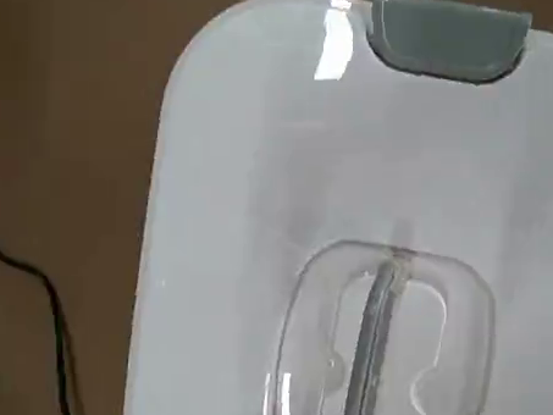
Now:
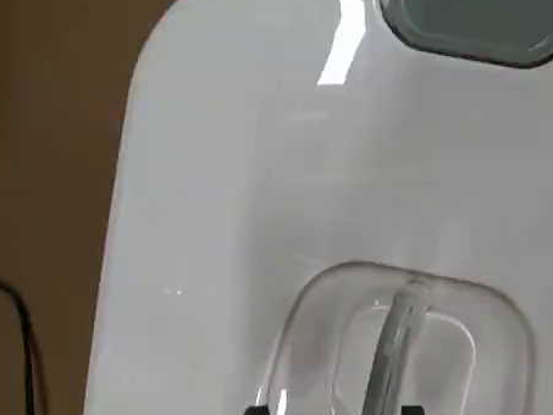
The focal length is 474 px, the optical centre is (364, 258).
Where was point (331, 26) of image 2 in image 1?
[326, 50]
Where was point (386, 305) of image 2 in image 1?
[373, 275]
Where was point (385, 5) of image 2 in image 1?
[370, 33]
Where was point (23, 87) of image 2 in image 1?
[48, 91]
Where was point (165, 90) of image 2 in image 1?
[191, 103]
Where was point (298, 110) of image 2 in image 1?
[300, 118]
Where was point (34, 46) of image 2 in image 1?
[58, 55]
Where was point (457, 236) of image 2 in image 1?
[430, 219]
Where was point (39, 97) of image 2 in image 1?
[63, 100]
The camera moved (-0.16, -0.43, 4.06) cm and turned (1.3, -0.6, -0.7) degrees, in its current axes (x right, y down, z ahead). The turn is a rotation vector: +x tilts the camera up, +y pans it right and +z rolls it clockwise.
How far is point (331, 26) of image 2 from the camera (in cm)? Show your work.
Match in image 1: (326, 50)
Lens distortion: small
With the camera's turn undone = (326, 50) rotated by (-1.3, 0.6, 0.7) degrees = (334, 62)
Parallax in y = 62 - 26 = 36 px
Pixels from centre = 62 - 258 = -196 px
Depth = (focal length * move down - pixels from centre * move ahead) / parallax = (474 * (-0.43) - (-196) * 4.06) / 36 = (-203.82 - (-795.76)) / 36 = 591.94 / 36 = 16.4 cm
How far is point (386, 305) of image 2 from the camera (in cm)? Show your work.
Match in image 1: (373, 275)
Lens distortion: small
With the camera's turn undone = (373, 275) rotated by (-1.3, 0.6, 0.7) degrees = (378, 286)
Parallax in y = 286 - 305 = -19 px
Pixels from centre = 286 - 258 = 28 px
Depth = (focal length * move down - pixels from centre * move ahead) / parallax = (474 * (-0.43) - 28 * 4.06) / (-19) = (-203.82 - 113.68) / (-19) = -317.5 / (-19) = 16.7 cm
